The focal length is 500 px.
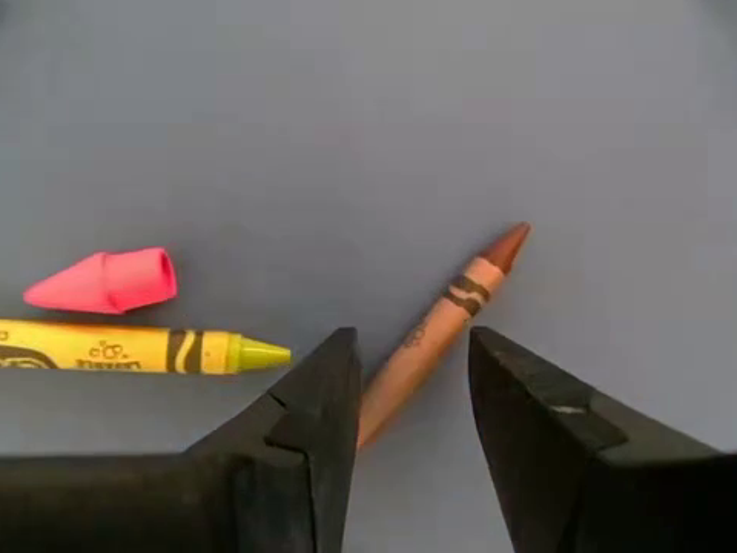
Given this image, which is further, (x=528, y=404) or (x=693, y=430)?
(x=693, y=430)

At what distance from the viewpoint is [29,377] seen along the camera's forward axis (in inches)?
3.80

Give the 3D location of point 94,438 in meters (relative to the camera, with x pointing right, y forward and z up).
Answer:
(-0.056, 0.100, -0.033)

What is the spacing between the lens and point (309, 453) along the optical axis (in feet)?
0.199

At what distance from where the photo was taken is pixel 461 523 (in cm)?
11.9

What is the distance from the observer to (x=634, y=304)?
0.126 meters

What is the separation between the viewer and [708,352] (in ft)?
0.433

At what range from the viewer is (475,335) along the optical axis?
0.103 metres

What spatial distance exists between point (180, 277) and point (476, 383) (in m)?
0.064

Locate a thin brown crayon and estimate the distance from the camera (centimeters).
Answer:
(449,314), 11.0 centimeters

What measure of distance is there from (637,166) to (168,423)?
124 millimetres

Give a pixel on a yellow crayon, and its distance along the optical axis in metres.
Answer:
[59, 349], 0.091 metres

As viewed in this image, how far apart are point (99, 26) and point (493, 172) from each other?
87mm

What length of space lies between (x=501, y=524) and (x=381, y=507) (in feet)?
0.103

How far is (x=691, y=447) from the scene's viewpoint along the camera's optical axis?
0.203ft

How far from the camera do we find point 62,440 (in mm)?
99

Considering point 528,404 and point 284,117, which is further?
point 284,117

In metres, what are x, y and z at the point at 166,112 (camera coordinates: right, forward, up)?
(-0.040, 0.099, 0.033)

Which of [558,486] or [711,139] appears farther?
[711,139]
